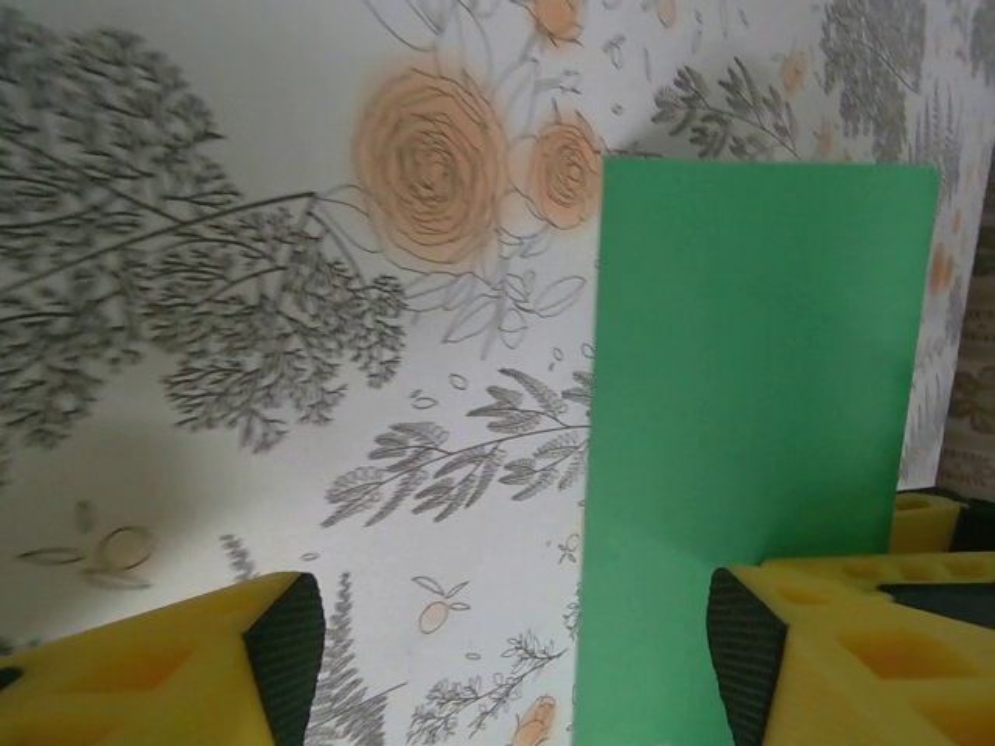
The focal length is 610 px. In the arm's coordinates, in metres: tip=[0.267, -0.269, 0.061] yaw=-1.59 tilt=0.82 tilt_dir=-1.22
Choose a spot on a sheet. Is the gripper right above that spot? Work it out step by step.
Sheet: pixel (747, 358)
Going straight down, the gripper lands at: (353, 511)
Offset right in the image ≈ 0.102 m
Offset up in the image ≈ 0.024 m
Image right, in the arm's axes = (cos(yaw), sin(yaw)) = (cos(-1.59), sin(-1.59)) = (-0.019, -1.000)
Image up, in the arm's axes = (-sin(yaw), cos(yaw)) = (1.000, -0.019)
Move = offset right × image right + offset up × image up = 0.102 × (-0.019, -1.000) + 0.024 × (1.000, -0.019) = (0.022, -0.102) m
Target = tip + move = (0.267, -0.269) + (0.022, -0.102) = (0.289, -0.371) m
Distance to move = √(0.022² + (-0.102)²) = 0.104 m
Lined up (within 0.02 m)? 0.104 ≥ 0.02, so no
